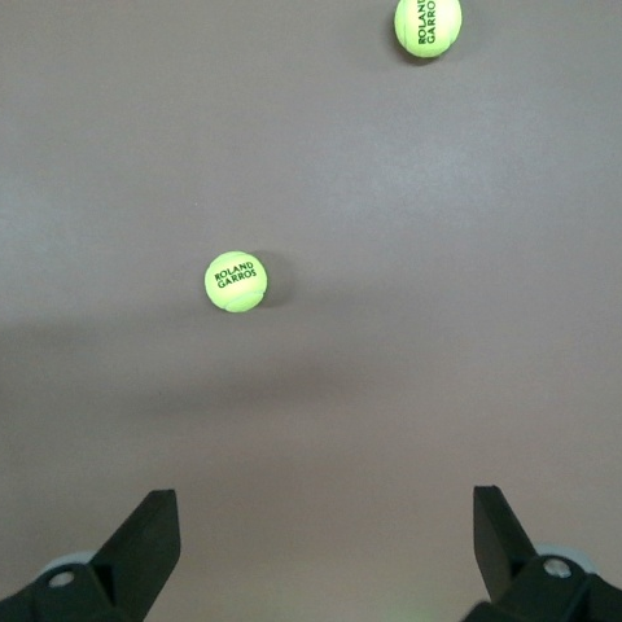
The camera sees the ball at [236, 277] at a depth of 53.5 centimeters.
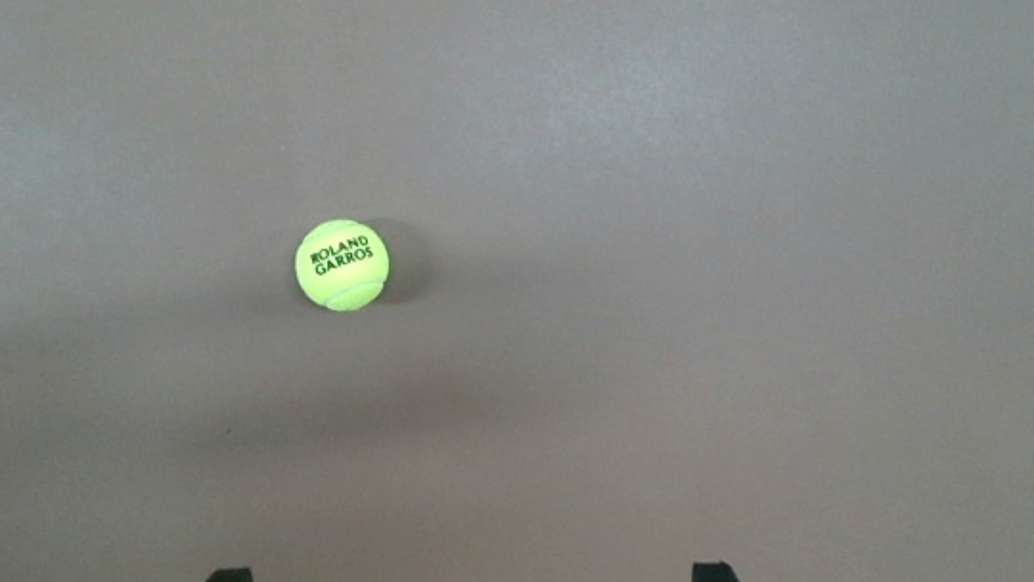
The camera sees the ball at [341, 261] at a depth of 52.7 centimeters.
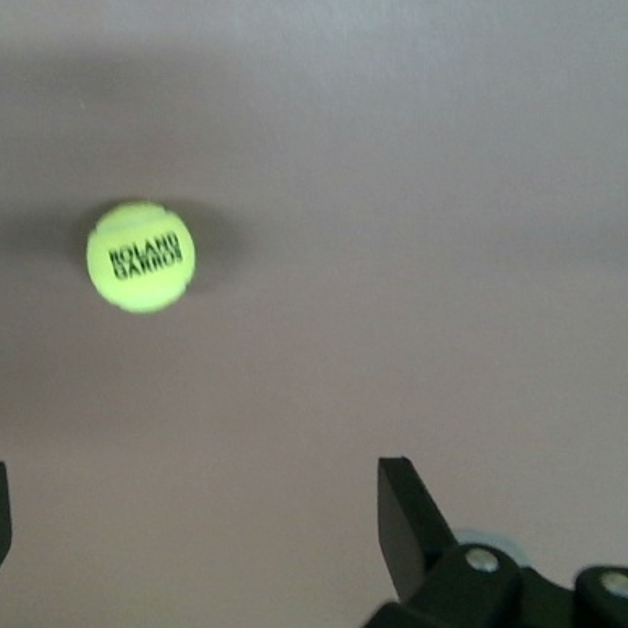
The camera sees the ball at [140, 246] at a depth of 37.0 centimeters.
